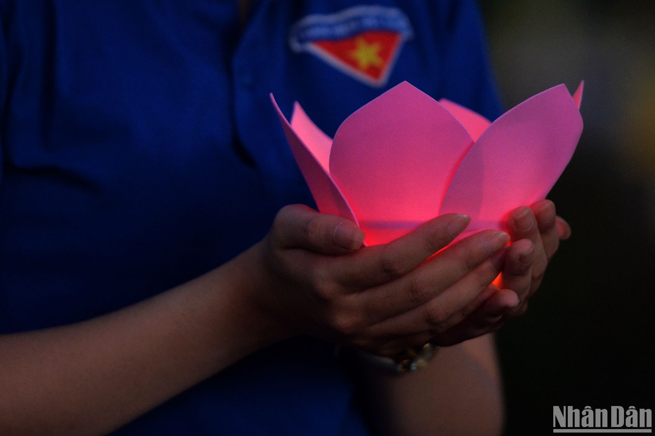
A ruler laid along the embroidered badge would read about 3in.
The camera sees the embroidered badge at a depth of 25in.
